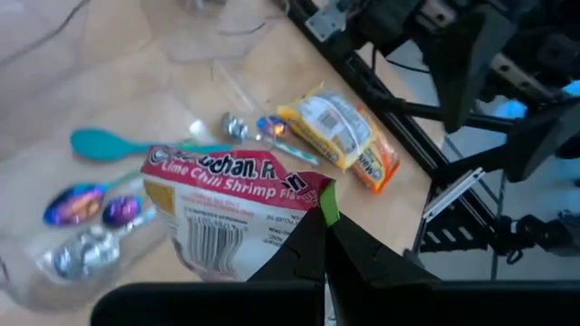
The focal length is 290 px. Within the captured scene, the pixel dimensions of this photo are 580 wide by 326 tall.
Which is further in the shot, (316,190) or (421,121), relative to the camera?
(421,121)

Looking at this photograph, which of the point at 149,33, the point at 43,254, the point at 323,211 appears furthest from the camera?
the point at 149,33

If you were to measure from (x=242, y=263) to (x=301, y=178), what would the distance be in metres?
0.043

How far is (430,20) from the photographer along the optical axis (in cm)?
20.8

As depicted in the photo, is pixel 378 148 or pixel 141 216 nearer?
pixel 141 216

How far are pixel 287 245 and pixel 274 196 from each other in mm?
36

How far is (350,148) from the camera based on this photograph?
468 millimetres

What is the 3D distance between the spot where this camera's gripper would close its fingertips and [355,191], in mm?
425

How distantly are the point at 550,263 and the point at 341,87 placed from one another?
3.327 metres

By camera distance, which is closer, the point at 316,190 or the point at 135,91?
the point at 316,190

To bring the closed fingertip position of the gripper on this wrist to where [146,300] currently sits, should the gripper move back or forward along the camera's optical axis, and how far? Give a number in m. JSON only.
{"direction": "back", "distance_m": 0.074}

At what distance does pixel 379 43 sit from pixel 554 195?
154.47 inches

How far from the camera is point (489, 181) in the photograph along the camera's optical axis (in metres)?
2.604

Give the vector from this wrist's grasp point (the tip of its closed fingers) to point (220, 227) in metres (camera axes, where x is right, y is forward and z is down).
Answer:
(-0.039, 0.007, 0.006)

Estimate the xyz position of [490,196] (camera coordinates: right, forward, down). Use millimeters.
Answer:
(1727, 2532, 262)

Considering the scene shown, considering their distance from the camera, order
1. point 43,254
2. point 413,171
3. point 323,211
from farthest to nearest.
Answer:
point 413,171 > point 43,254 > point 323,211

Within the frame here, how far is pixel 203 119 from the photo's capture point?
1.332 ft

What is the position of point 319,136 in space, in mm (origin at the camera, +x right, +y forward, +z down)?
(42, 457, -46)

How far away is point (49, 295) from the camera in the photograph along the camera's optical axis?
26.6 centimetres

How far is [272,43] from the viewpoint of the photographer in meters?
0.524

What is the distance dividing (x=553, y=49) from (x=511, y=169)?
8.4cm

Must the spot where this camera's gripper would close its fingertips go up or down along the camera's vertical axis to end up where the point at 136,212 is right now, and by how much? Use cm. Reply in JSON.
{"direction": "down", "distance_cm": 3.2}

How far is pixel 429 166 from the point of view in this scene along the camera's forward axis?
65.4cm

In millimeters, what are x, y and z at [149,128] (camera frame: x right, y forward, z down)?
(-178, 363, -47)

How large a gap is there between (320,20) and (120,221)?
500 mm

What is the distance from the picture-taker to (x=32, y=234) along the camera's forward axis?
0.273 m

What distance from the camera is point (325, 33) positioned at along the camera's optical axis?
57.7 cm
